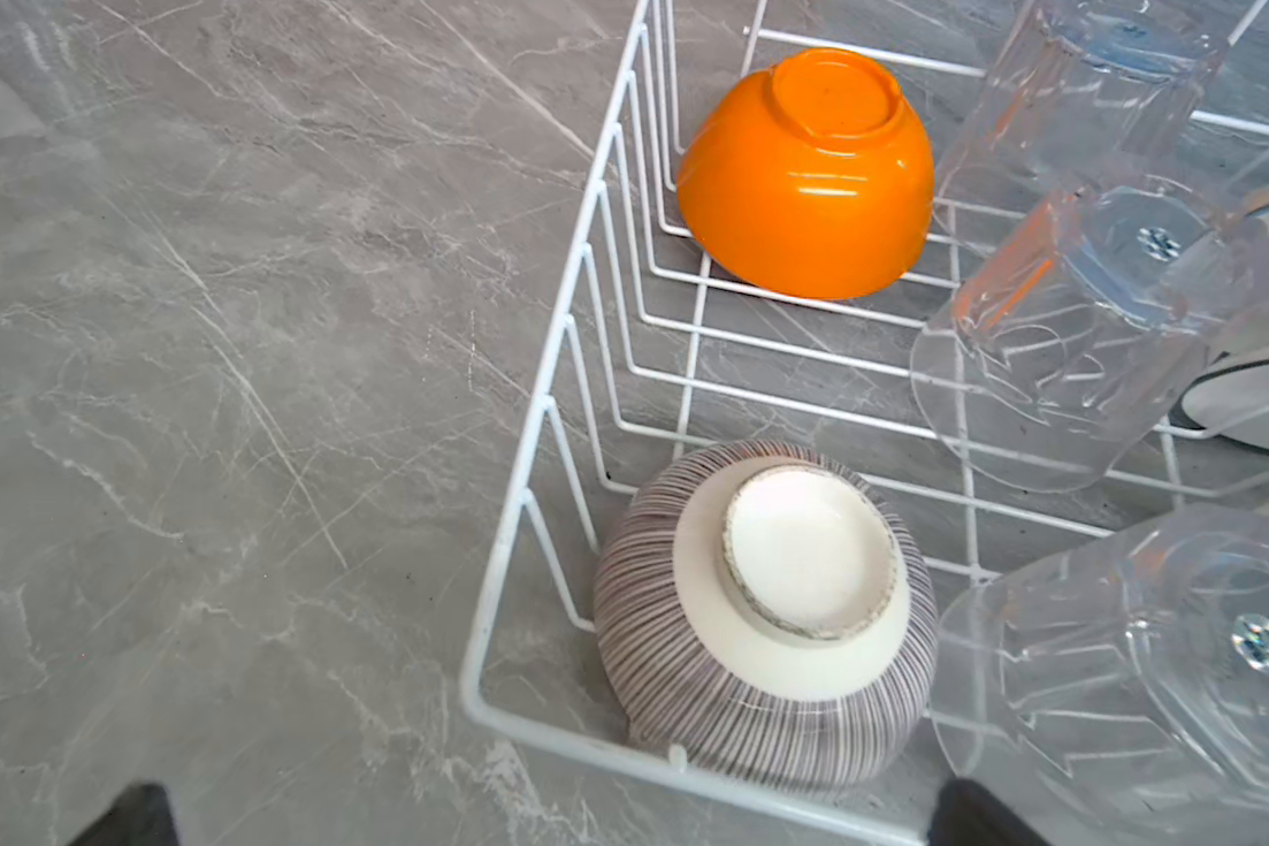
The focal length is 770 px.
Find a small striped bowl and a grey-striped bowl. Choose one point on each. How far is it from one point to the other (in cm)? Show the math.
Small striped bowl: pixel (765, 616), depth ≈ 21.4 cm
Grey-striped bowl: pixel (804, 746), depth ≈ 21.8 cm
Gap across the image ≈ 3.8 cm
Depth gap = 21.8 − 21.4 = 0.4 cm
Straight-line distance = √(gap across the image² + depth gap²) = √(3.8² + 0.4²) = 3.8 cm
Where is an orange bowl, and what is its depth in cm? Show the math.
Pixel: (804, 175)
Opposite edges: (746, 77), (874, 290)
Apparent size = √((874 − 746)² + (290 − 77)²) = 249 px
Real size ≈ 10.2 cm
Depth = focal length × real size / apparent size = 770 × 10.2 / 249 = 31.5 cm
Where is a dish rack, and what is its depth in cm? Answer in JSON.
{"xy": [681, 357], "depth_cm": 34.9}
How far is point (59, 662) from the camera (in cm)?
27.5
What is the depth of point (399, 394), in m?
0.34
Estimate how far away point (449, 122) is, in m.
0.42
